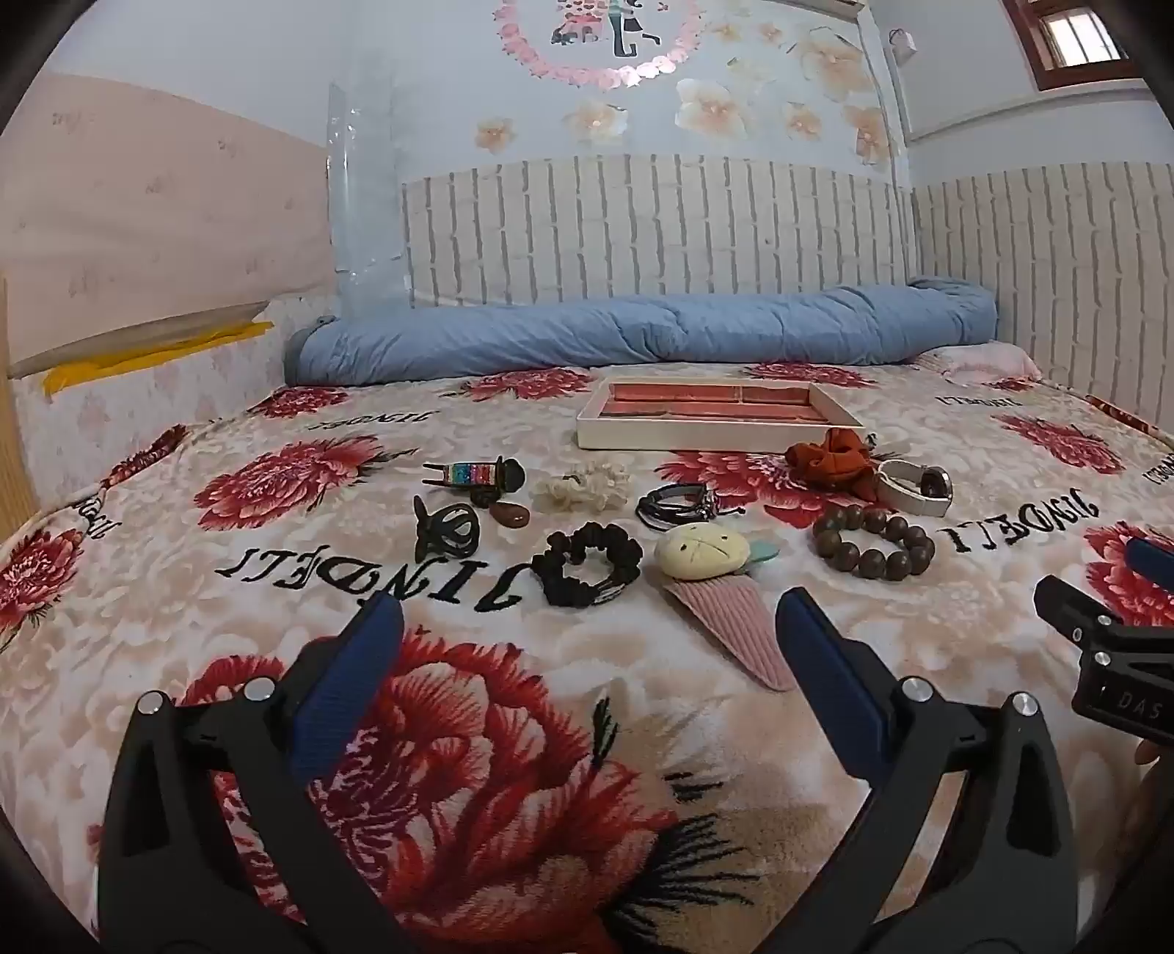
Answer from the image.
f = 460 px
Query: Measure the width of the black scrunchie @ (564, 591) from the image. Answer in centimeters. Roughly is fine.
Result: My estimate is 7cm.
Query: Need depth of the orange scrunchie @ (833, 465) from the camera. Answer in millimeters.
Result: Roughly 364mm.
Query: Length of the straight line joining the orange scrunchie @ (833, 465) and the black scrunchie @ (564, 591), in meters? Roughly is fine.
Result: About 0.27m.
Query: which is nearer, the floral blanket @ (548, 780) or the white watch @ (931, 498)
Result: Closer: the floral blanket
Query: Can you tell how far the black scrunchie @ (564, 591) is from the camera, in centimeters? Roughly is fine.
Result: Estimated at 26cm.
